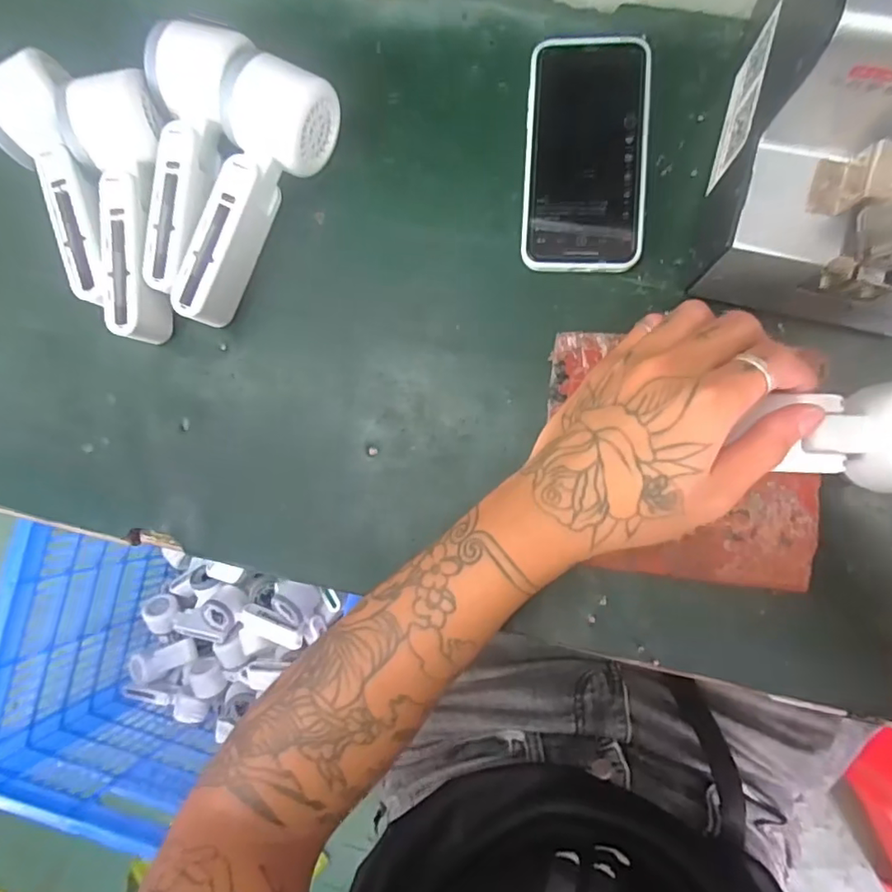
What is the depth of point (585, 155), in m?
0.351
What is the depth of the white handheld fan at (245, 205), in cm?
35.8
